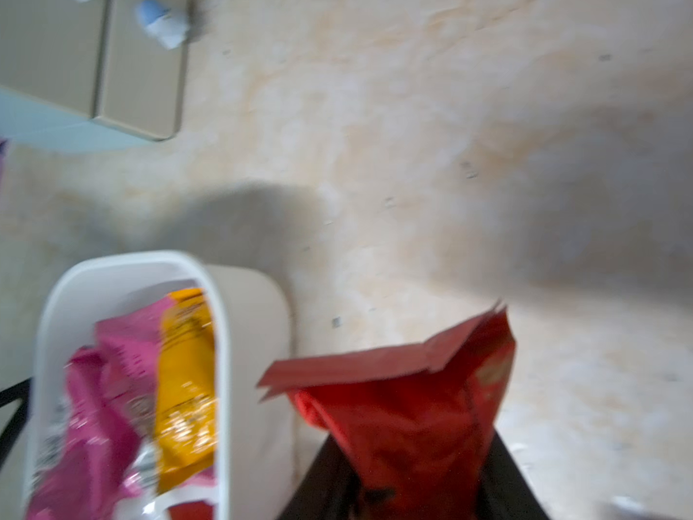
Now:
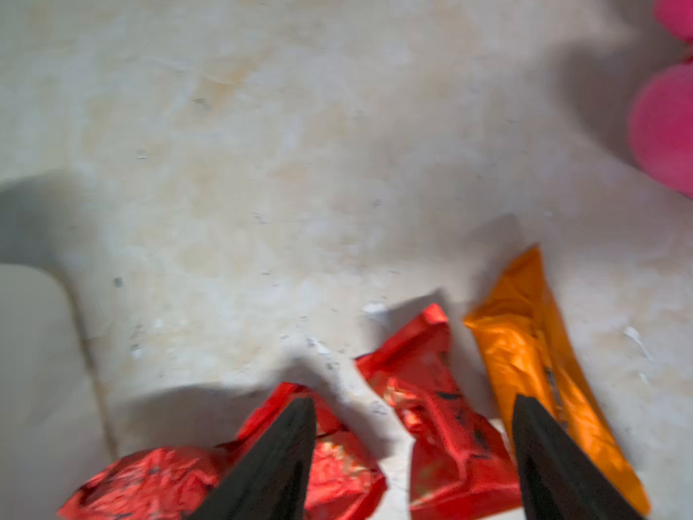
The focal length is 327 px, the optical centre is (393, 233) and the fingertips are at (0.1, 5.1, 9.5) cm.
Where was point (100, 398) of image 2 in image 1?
[296, 431]
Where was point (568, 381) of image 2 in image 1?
out of view
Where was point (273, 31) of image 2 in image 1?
[581, 107]
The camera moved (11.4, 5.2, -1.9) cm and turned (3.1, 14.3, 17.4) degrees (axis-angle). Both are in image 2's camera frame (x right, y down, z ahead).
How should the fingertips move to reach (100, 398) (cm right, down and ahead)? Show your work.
Same point in image 1: (296, 431)
Lens distortion: small
Corrected for the turn = (296, 431) rotated by (-3.1, -14.3, -17.4) degrees = (272, 512)
Disparity in x = 272 - 100 = 172 px
Pixels from centre = 272 - 393 = -121 px
Depth = (focal length · move right - pixels from centre · move ahead) / disparity = (327 · 11.4 - (-121) · (-1.9)) / 172 = (3727.8 - 229.9) / 172 = 3497.9 / 172 = 20.3 cm
Right of the camera ≈ -18.3 cm
Down from the camera ≈ 9.6 cm
Offset = (right, down, depth) - fingertips = (-18.3, 9.6, 20.3) - (0.1, 5.1, 9.5) = (-18.4, 4.5, 10.8) cm
Between the fingers? no
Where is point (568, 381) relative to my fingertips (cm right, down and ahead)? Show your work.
Same point in image 1: out of view, so can't triangulate
Estimated depth ≈ 15.9 cm
Right of the camera ≈ 8.5 cm
Down from the camera ≈ 6.7 cm
Offset = (right, down, depth) - fingertips = (8.5, 6.7, 15.9) - (0.1, 5.1, 9.5) = (8.4, 1.6, 6.4) cm
Between the fingers? no
